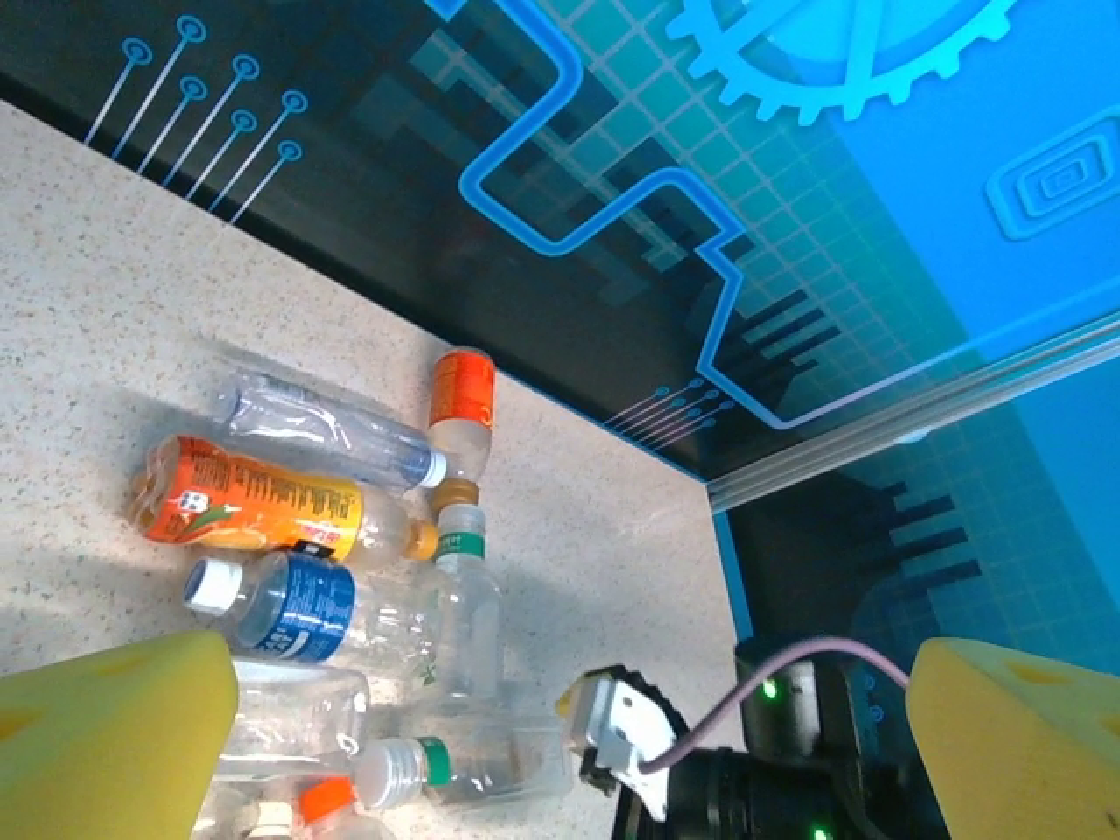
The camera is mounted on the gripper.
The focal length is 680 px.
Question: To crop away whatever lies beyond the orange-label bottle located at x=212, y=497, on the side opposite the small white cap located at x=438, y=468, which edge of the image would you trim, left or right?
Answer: left

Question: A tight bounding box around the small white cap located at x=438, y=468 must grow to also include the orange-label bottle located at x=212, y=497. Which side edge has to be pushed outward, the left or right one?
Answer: left

